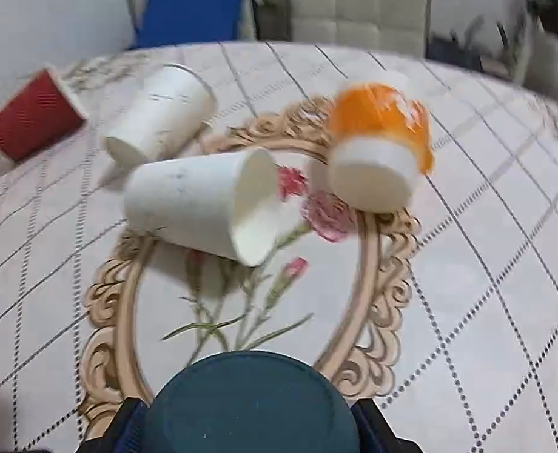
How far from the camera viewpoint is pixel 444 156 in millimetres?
314

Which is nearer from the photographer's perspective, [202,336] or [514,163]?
[202,336]

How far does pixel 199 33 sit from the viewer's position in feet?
2.979

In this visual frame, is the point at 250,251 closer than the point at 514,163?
Yes

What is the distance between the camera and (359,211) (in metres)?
0.275

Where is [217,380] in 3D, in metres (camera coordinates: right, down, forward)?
(-0.018, 0.044, 0.100)

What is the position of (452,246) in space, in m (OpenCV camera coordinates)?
(0.126, 0.010, 0.253)

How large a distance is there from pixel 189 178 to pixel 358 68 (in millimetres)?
302

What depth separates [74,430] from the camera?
0.183 metres

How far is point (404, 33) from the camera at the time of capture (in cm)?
93.1

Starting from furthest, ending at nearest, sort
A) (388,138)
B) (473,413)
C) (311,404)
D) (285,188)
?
1. (285,188)
2. (388,138)
3. (473,413)
4. (311,404)

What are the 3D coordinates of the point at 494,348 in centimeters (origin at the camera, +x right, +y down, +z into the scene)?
(14.0, 7.0, 20.3)

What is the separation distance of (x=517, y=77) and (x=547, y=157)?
1.795 metres

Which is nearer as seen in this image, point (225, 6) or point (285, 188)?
point (285, 188)

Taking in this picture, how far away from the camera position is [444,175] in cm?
29.9

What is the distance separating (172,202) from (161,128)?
4.29 inches

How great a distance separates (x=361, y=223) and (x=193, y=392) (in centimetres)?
19.8

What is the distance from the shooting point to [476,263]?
0.797ft

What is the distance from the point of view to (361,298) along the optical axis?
0.231m

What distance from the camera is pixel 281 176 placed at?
11.87 inches

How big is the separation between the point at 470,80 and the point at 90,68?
55.2 centimetres

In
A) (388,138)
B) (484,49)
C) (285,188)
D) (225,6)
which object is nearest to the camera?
(388,138)

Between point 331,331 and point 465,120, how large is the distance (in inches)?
10.94
